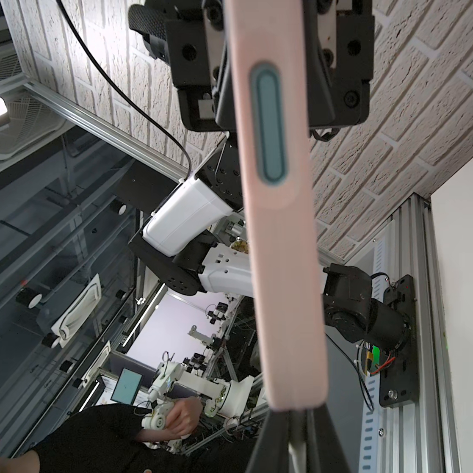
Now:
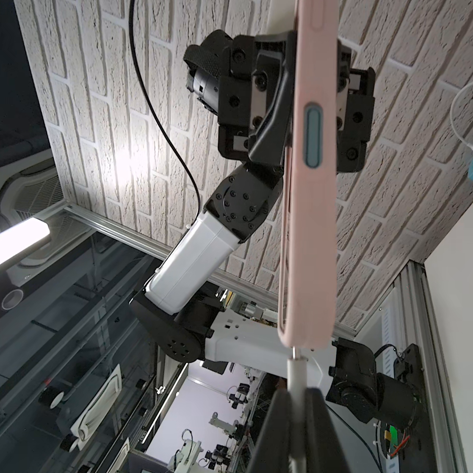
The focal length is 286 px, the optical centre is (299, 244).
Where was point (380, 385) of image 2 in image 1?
[373, 310]
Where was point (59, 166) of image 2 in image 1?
[13, 29]
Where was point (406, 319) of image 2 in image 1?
[402, 252]
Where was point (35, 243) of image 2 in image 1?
out of view
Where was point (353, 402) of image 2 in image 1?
[343, 326]
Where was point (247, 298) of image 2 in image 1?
[237, 215]
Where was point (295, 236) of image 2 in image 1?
moved
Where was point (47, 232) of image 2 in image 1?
[3, 110]
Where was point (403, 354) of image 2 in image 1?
[396, 283]
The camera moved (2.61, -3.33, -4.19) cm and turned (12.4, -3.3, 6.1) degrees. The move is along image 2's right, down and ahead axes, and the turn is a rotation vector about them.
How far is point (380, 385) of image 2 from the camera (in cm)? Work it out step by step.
In image 1: (373, 310)
Lens distortion: small, but non-square pixels can throw off triangulation
Estimated depth ≈ 44.8 cm
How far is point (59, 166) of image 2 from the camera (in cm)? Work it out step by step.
In image 1: (13, 29)
Lens distortion: small, but non-square pixels can throw off triangulation
Estimated depth ≈ 75.0 cm
